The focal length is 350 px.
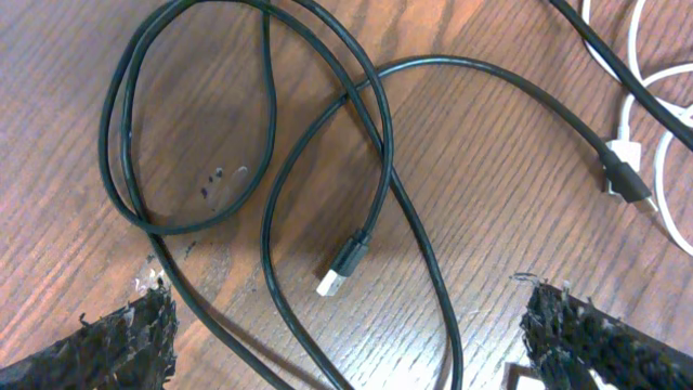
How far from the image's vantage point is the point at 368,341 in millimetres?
166

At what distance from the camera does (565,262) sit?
166mm

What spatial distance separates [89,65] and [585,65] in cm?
26.3

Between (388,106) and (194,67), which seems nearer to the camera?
(388,106)

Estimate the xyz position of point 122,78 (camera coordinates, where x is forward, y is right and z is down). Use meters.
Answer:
(0.183, -0.116, -0.060)

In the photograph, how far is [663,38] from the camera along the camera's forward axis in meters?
0.18

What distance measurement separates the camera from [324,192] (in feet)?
0.58

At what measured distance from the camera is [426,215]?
0.17 metres

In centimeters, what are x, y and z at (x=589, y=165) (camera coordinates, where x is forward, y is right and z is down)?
(17.2, 12.1, -1.4)

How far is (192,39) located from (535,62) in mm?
182

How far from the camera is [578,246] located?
167 mm

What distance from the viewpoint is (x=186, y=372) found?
0.554ft

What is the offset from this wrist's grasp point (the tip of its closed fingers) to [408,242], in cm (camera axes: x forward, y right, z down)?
(7.6, 3.2, -1.1)

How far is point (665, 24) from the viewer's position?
0.587 ft

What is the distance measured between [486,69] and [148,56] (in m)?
0.18

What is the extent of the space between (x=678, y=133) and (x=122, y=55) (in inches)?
10.60

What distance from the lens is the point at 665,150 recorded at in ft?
0.55

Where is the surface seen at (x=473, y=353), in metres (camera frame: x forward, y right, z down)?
(0.163, 0.061, 0.075)

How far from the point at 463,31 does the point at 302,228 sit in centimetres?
13.2

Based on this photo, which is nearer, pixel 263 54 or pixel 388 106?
pixel 388 106

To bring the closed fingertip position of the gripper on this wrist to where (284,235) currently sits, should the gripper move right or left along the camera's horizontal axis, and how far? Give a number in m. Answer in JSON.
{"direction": "left", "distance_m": 0.029}

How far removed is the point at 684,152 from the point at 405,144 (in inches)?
5.34

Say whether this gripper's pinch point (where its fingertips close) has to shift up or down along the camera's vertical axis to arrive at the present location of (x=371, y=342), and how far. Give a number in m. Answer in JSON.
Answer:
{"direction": "down", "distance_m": 0.036}

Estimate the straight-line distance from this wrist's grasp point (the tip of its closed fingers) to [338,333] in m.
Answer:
0.08
